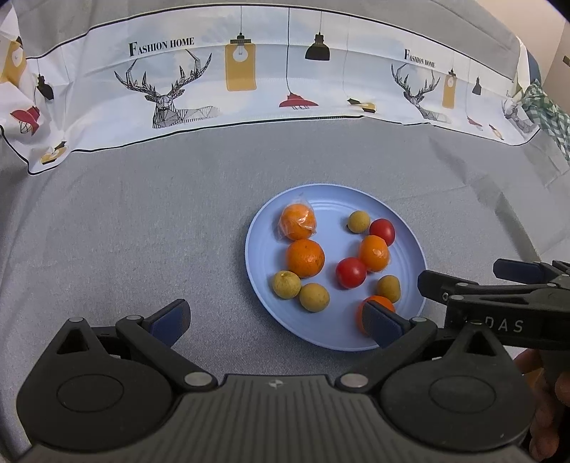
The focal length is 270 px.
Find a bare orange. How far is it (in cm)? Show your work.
Pixel: (305, 256)
Edge pixels: (286, 258), (324, 258)
Size in the image = 324 − 286 = 38 px
True size ≈ 3.7 cm
Depth = focal length × true size ÷ size in the image = 270 × 3.7 ÷ 38 = 26.3 cm
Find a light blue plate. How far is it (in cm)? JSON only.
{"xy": [331, 328], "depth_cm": 23.4}
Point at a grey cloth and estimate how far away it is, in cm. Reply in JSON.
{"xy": [105, 237], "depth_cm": 26.4}
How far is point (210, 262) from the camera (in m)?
0.270
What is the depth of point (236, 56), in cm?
43.4
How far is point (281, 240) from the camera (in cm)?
28.5
